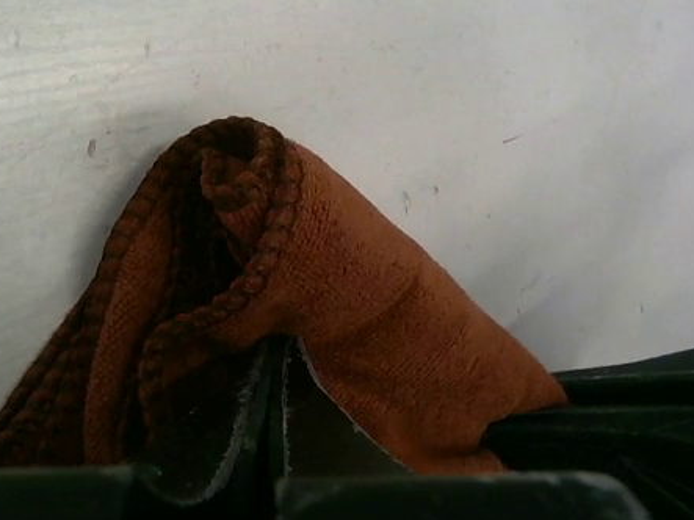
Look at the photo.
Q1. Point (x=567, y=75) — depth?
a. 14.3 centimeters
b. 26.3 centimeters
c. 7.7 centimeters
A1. b.

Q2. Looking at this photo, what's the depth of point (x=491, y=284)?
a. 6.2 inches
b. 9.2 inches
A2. b.

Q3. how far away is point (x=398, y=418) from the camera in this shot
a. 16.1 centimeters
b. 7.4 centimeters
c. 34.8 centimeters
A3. a.

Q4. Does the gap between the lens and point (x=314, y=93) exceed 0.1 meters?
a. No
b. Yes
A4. b.

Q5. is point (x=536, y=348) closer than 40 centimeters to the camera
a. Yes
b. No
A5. a.

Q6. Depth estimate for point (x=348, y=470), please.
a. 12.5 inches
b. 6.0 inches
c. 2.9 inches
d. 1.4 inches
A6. c.

